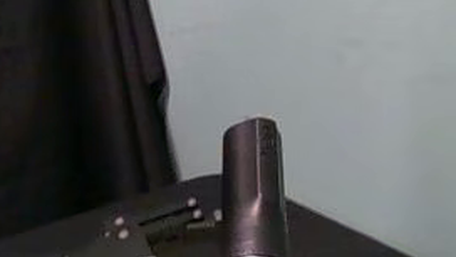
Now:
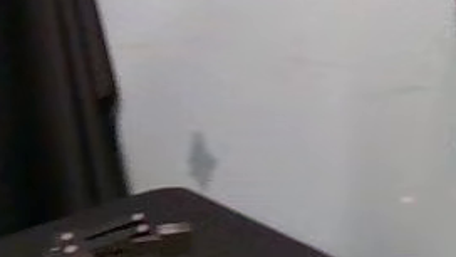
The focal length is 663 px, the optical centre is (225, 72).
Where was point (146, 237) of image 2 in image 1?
[201, 223]
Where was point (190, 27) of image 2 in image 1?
[240, 11]
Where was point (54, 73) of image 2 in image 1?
[102, 58]
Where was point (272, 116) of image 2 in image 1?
[326, 101]
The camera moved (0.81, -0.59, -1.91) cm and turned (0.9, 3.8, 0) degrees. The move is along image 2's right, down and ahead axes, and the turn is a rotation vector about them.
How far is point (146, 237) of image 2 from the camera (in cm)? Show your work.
Same point in image 1: (201, 223)
Lens distortion: small
Corrected for the turn = (201, 223) rotated by (-0.9, -3.8, 0) degrees = (157, 235)
Disparity in x = 157 - 146 = 11 px
Pixels from centre = 157 - 225 = -68 px
Depth = (focal length · move right - pixels from centre · move ahead) / disparity = (663 · 0.81 - (-68) · (-1.91)) / 11 = (537.03 - 129.88) / 11 = 407.15 / 11 = 37.0 cm
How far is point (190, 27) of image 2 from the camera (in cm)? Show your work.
Same point in image 1: (240, 11)
Lens distortion: small
Corrected for the turn = (240, 11) rotated by (-0.9, -3.8, 0) degrees = (196, 21)
Disparity in x = 196 - 190 = 6 px, too small to triangulate
Depth by eye ≈ 77.3 cm
